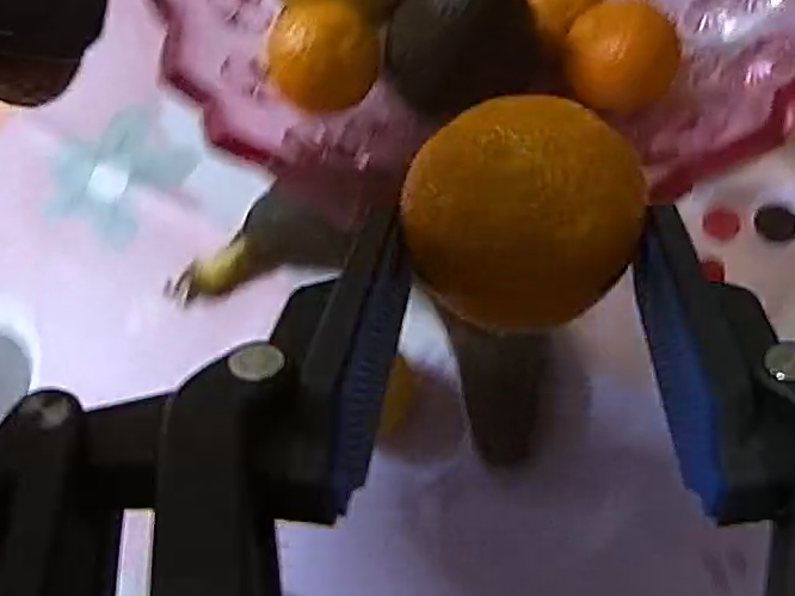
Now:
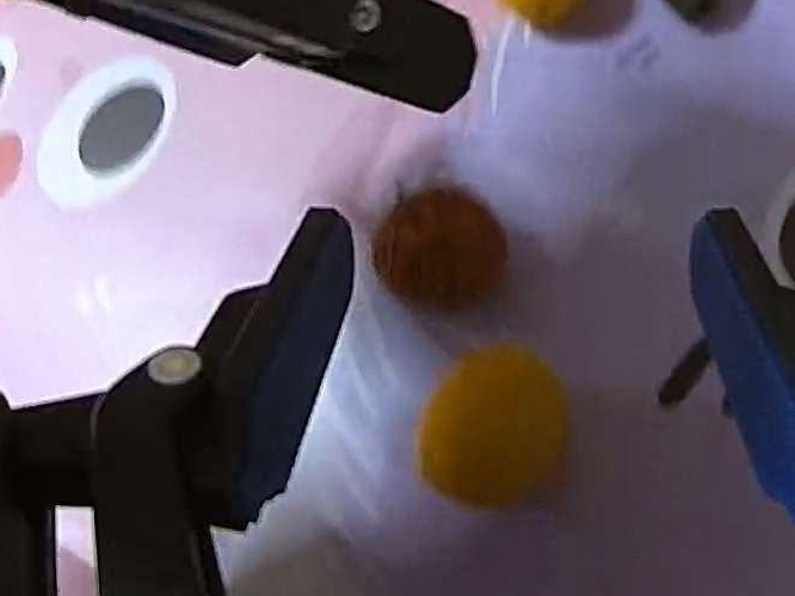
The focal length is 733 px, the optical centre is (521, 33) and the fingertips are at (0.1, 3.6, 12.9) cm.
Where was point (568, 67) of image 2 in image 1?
[383, 483]
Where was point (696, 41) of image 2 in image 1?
[497, 488]
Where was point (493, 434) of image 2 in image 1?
out of view
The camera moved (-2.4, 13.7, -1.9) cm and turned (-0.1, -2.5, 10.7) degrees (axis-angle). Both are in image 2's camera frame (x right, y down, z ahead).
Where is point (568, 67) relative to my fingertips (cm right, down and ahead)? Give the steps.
Same point in image 1: (383, 483)
Lens distortion: too large to triangulate
Depth by eye ≈ 22.1 cm
Right of the camera = (x - centre x) × depth / focal length = (568 - 521) × 22.1 / 733 = 1.4 cm
Down from the camera = (y - centre y) × depth / focal length = (67 - 33) × 22.1 / 733 = 1.0 cm
Offset = (right, down, depth) - fingertips = (1.4, 1.0, 22.1) - (0.1, 3.6, 12.9) = (1.3, -2.6, 9.2) cm
Would the fingertips close on that exact spot? no
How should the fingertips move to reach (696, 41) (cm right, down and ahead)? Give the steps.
Same point in image 1: (497, 488)
Lens distortion: too large to triangulate
Depth by eye ≈ 21.8 cm
Right of the camera = (x - centre x) × depth / focal length = (696 - 521) × 21.8 / 733 = 5.2 cm
Down from the camera = (y - centre y) × depth / focal length = (41 - 33) × 21.8 / 733 = 0.2 cm
Offset = (right, down, depth) - fingertips = (5.2, 0.2, 21.8) - (0.1, 3.6, 12.9) = (5.1, -3.4, 8.9) cm
Would the fingertips close on that exact spot? no
